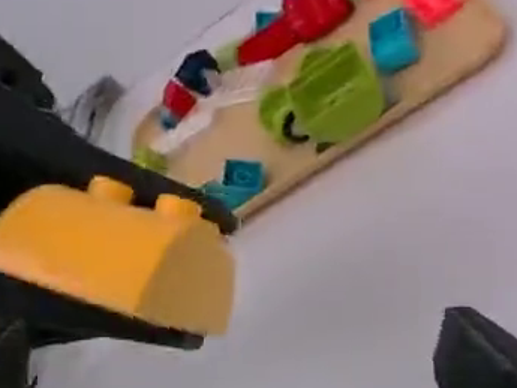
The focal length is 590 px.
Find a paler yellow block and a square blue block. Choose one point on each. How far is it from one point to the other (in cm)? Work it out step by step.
Paler yellow block: at (158, 264), depth ≈ 9.5 cm
Square blue block: at (394, 47), depth ≈ 45.6 cm
Gap in the image plane ≈ 16.3 cm
Depth gap = 45.6 - 9.5 = 36.1 cm
Distance = sqrt(gap in the image plane^2 + depth gap^2) = sqrt(16.3^2 + 36.1^2) = 39.6 cm
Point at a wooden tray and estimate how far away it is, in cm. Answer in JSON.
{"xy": [466, 39], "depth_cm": 43.4}
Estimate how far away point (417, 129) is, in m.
0.41
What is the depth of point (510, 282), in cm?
29.6
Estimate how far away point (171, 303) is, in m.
0.10
